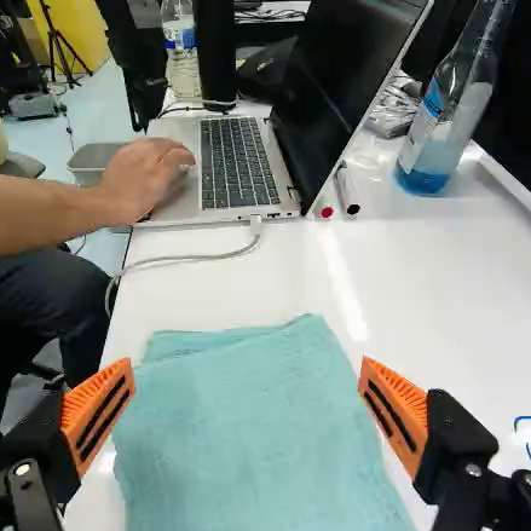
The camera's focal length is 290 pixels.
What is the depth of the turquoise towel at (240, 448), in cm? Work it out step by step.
True size ≈ 18.3 cm
Endpoints: (116, 448), (379, 448)
Size in pixels = 379 − 116 = 263 px
Depth = focal length × true size / size in pixels = 290 × 18.3 / 263 = 20.2 cm
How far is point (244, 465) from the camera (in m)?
0.194
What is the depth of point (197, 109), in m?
0.576
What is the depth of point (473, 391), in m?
0.238
